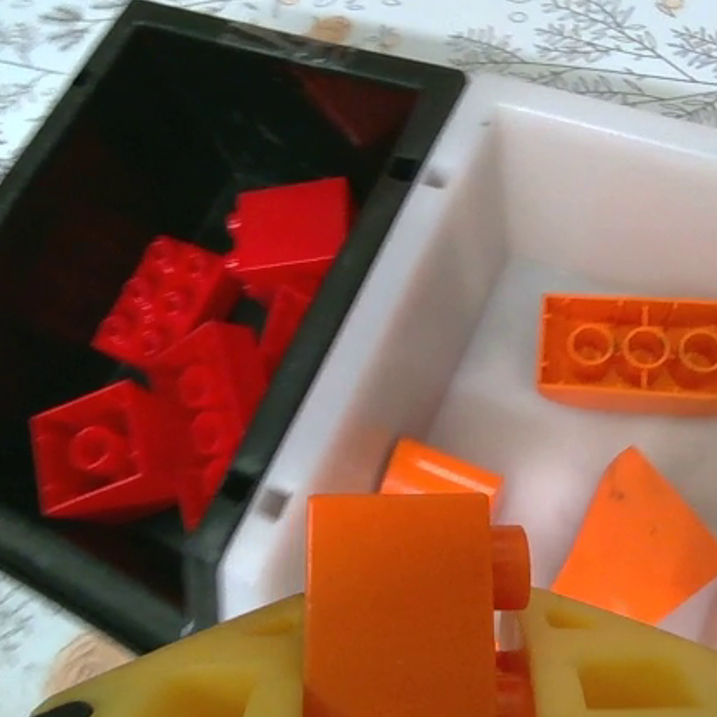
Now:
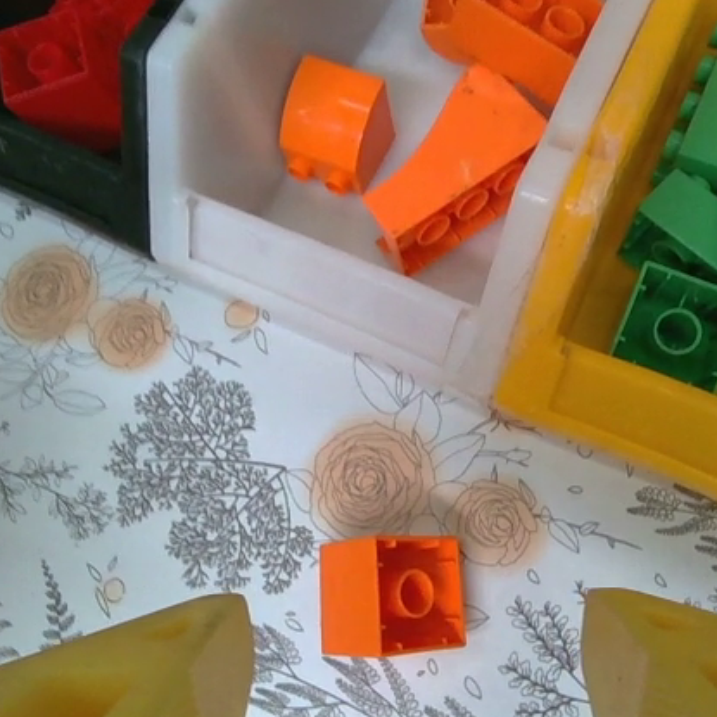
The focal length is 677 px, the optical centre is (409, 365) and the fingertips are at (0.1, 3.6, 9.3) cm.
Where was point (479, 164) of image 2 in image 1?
[637, 607]
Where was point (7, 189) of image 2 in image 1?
[51, 604]
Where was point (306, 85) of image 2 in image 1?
[408, 478]
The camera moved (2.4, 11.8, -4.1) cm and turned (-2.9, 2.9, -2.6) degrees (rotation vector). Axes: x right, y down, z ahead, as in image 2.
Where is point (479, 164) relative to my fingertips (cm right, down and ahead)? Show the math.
Match in image 1: (637, 607)
Lens distortion: small
With the camera's turn undone = (637, 607) rotated by (2.9, -2.9, 2.6) degrees = (586, 575)
Shift in y = 575 - 164 = 411 px
Pixels from centre = 575 - 365 = 210 px
Depth = (focal length * move down - pixels from centre * move ahead) / shift = (677 * 11.8 - 210 * (-4.1)) / 411 = (7988.6 - (-861)) / 411 = 8849.6 / 411 = 21.5 cm
Right of the camera = (x - centre x) * depth / focal length = (479 - 409) * 21.5 / 677 = 2.2 cm
Down from the camera = (y - centre y) * depth / focal length = (164 - 365) * 21.5 / 677 = -6.4 cm
From the fingertips = (right, down, depth) - fingertips = (2.2, -6.4, 21.5) - (0.1, 3.6, 9.3) = (2.1, -10.0, 12.2) cm
Between the fingers? no
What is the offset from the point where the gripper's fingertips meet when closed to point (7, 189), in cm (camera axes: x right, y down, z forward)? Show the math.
Match in image 1: (51, 604)
Lens distortion: small
With the camera's turn undone = (51, 604) rotated by (2.9, -2.9, 2.6) degrees = (2, 555)
Shift in y = 555 - 189 = 366 px
Pixels from centre = 555 - 365 = 190 px
Depth = (focal length * move down - pixels from centre * move ahead) / shift = (677 * 11.8 - 190 * (-4.1)) / 366 = (7988.6 - (-779)) / 366 = 8767.6 / 366 = 24.0 cm
Right of the camera: about -14.4 cm
Down from the camera: about -6.3 cm
From the fingertips = (right, down, depth) - fingertips = (-14.4, -6.3, 24.0) - (0.1, 3.6, 9.3) = (-14.5, -9.9, 14.7) cm
Between the fingers? no
